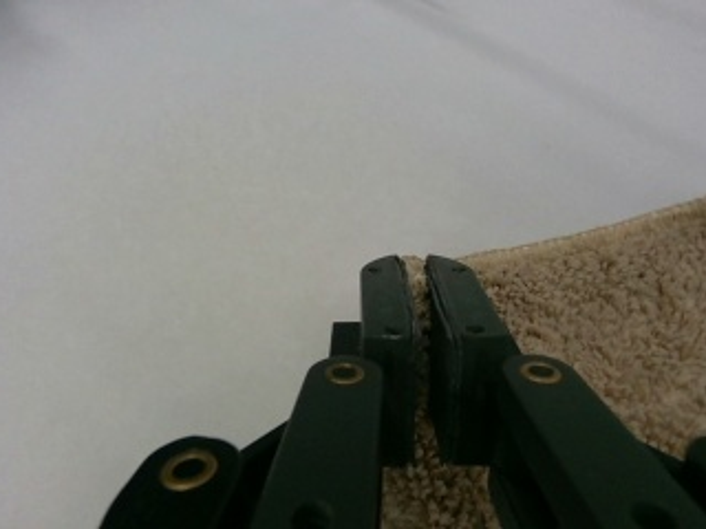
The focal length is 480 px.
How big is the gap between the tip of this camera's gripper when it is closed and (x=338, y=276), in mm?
55

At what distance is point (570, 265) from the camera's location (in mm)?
131

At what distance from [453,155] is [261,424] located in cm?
11.7

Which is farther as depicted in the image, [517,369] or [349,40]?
[349,40]

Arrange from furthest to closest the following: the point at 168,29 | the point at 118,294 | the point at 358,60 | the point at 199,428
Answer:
the point at 168,29, the point at 358,60, the point at 118,294, the point at 199,428

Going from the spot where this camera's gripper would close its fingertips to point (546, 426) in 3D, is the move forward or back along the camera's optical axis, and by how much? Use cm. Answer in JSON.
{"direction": "back", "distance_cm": 5.6}

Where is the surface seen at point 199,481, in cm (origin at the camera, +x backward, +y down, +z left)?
(-5.4, 2.4, 1.7)

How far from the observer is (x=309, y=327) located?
15.6 cm

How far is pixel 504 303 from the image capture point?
130 millimetres

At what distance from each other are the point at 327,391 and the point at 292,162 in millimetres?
139

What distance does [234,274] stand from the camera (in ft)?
0.557

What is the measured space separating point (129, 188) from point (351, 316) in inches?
4.32

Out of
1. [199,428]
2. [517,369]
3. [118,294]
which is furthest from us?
[118,294]

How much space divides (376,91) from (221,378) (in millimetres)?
131

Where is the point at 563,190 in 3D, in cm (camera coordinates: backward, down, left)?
(-16.7, -2.6, -7.5)

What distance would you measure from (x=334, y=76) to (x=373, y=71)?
18 mm

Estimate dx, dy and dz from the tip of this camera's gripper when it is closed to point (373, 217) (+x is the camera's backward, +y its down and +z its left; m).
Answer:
(-0.061, -0.024, 0.005)

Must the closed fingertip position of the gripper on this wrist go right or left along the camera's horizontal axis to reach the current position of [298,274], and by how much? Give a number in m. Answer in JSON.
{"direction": "left", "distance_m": 0.031}

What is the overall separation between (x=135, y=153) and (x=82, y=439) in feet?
0.381

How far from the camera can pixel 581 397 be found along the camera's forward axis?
2.41 inches

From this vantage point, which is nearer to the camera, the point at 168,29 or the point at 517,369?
the point at 517,369

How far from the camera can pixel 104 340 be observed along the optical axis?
0.541ft

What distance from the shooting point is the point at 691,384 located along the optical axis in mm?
105

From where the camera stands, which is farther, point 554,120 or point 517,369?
point 554,120

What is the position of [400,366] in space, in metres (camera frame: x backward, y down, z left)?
(-0.075, 0.016, -0.008)

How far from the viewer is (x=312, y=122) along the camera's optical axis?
20.0cm

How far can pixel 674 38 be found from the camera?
19.4cm
